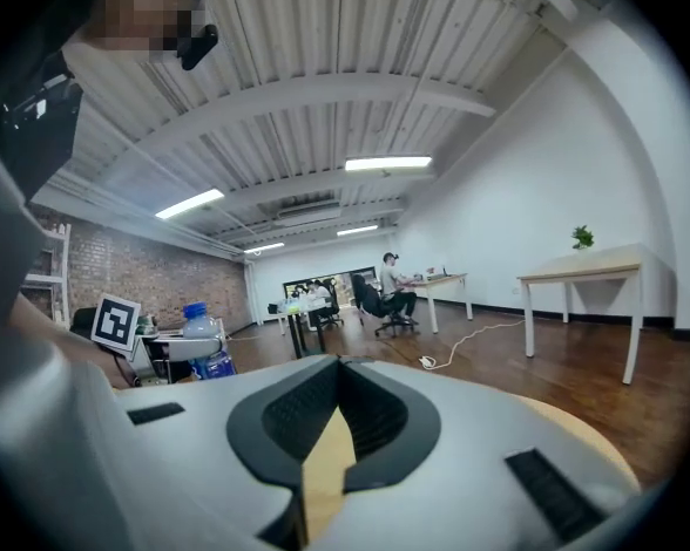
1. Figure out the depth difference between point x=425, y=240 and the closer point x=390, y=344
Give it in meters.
1.93 m
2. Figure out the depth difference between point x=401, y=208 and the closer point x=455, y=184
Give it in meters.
2.02 m
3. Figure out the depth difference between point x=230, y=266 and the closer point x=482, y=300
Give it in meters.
2.27 m
